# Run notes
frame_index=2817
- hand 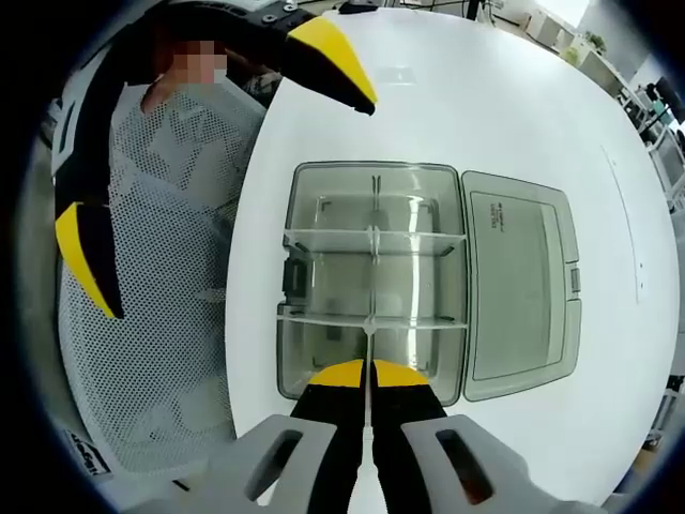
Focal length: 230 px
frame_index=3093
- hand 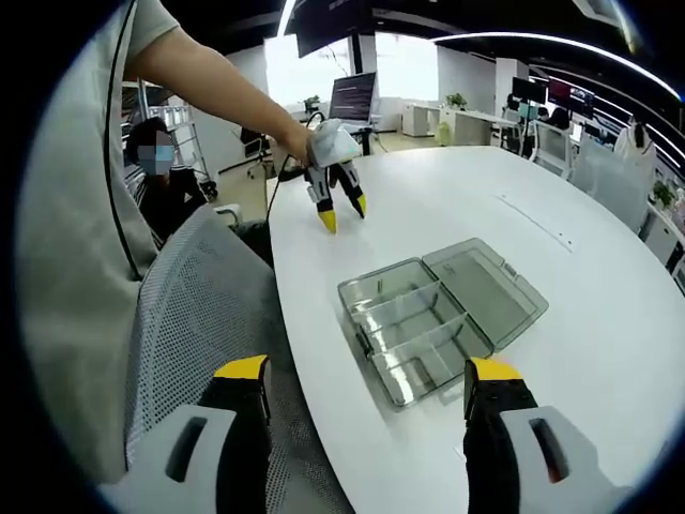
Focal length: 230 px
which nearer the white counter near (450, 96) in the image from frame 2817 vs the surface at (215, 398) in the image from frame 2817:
The surface at (215, 398) in the image from frame 2817.
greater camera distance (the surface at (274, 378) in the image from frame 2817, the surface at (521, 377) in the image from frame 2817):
The surface at (274, 378) in the image from frame 2817.
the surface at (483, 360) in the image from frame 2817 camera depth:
13.9 cm.
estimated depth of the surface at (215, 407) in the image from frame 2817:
16.5 cm.
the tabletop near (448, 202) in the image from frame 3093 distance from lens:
50.1 cm.
